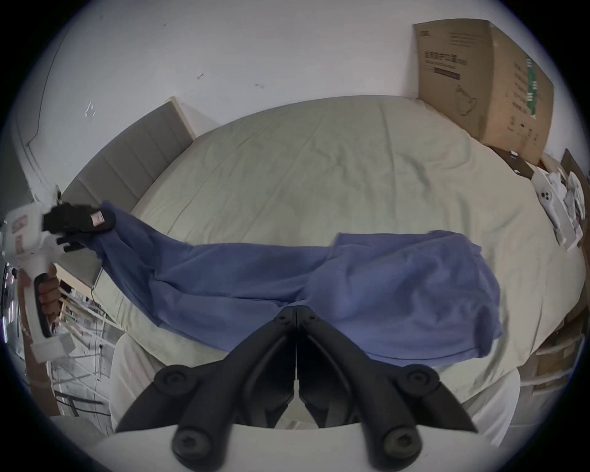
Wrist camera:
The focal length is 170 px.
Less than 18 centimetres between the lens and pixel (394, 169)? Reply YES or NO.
NO.
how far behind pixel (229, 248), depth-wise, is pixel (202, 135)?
71.8 centimetres.
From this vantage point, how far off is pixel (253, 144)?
52.8 centimetres.
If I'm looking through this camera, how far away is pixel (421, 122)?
41.1 centimetres.
